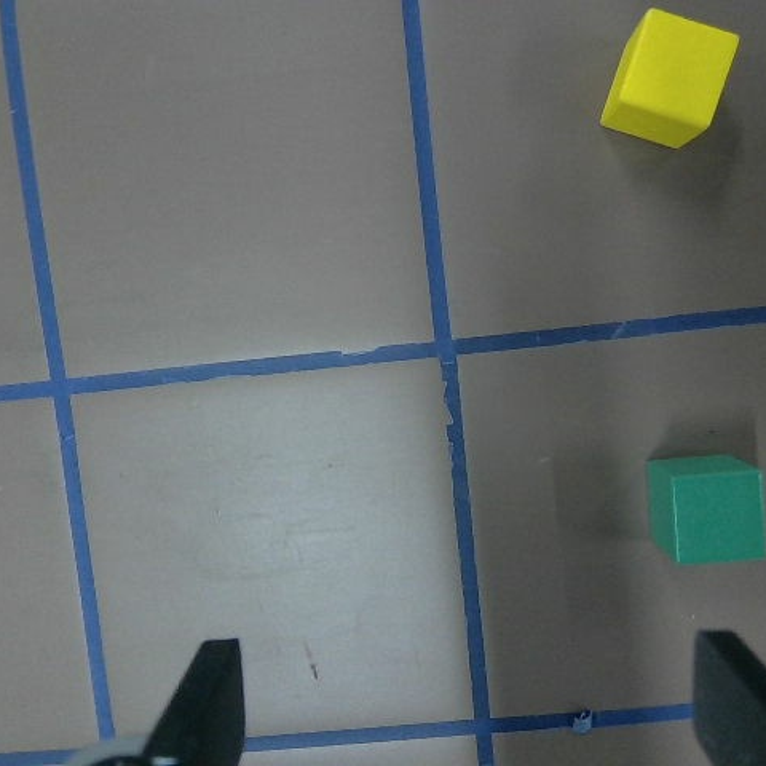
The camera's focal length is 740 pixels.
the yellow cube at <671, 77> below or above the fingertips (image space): above
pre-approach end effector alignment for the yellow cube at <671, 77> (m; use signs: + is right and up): (0.123, 0.191)
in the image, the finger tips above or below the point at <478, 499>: below
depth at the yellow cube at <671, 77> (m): 0.382
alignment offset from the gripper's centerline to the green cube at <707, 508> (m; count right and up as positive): (0.149, -0.036)
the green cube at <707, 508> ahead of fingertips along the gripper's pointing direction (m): 0.239
